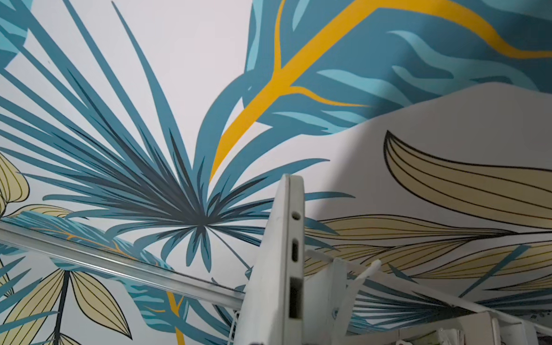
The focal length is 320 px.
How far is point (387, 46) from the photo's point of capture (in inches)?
7.42

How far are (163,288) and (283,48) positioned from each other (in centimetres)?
62.3

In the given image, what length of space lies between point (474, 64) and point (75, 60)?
0.29 meters

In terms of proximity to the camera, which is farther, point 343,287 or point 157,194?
point 157,194

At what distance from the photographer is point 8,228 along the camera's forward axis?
0.64 metres

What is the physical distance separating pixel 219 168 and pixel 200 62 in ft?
0.41

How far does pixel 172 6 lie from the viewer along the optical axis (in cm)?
20.3

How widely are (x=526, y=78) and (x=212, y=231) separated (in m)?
0.40

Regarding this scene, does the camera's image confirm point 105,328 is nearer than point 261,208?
No

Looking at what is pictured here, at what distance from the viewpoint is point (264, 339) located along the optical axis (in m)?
0.10

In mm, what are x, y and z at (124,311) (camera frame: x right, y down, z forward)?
(-312, 269, 655)

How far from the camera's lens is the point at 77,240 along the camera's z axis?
653 millimetres

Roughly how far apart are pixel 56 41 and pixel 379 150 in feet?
0.87

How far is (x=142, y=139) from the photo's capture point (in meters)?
0.33

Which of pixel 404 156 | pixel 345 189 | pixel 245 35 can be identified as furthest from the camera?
pixel 345 189

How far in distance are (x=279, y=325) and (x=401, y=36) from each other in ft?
0.54

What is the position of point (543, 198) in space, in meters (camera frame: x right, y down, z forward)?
(0.220, 0.020, 0.255)

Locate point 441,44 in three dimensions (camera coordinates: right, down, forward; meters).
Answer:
(0.094, -0.068, 0.179)

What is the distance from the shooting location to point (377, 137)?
0.812 feet

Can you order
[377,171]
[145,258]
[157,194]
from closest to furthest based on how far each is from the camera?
[377,171], [157,194], [145,258]

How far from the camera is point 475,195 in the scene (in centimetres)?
27.2

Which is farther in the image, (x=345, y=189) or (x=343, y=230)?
(x=343, y=230)

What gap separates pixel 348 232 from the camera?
37.7 centimetres
